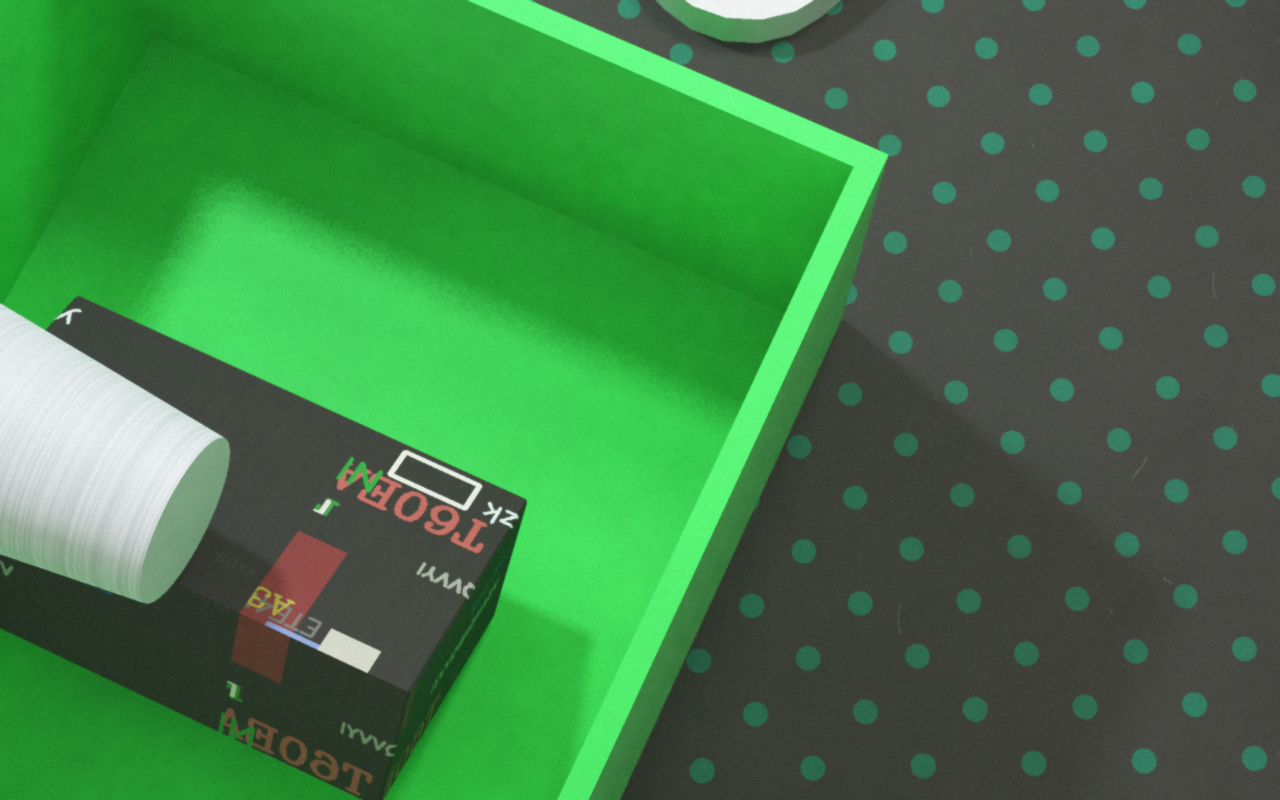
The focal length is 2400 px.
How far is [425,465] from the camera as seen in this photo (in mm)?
835

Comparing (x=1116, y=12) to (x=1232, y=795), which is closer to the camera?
(x=1232, y=795)

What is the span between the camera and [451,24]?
2.597 feet

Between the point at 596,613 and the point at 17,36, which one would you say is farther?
the point at 596,613

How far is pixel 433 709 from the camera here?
0.831 metres

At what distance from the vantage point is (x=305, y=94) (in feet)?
3.042

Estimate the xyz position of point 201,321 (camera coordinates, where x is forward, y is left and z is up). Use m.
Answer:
(0.912, 0.167, 0.030)

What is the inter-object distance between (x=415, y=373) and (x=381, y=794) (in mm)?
176

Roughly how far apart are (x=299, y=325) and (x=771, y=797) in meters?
0.251

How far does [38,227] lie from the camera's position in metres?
0.914

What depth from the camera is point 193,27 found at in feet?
2.994

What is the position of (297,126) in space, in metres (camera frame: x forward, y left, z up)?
(0.933, 0.133, 0.106)

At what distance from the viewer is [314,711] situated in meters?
0.788

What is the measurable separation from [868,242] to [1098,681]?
0.616ft

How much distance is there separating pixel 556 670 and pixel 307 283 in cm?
17.7

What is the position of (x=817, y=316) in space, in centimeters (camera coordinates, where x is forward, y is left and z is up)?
(76.0, -5.6, 2.6)

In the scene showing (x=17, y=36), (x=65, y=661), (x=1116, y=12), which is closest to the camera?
(x=17, y=36)

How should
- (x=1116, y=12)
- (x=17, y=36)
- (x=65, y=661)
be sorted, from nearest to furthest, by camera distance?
(x=17, y=36)
(x=65, y=661)
(x=1116, y=12)

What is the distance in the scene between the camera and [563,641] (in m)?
0.879

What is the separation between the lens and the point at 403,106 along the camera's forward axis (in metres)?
0.889

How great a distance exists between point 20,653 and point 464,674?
0.534 ft

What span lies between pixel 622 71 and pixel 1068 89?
25.0cm
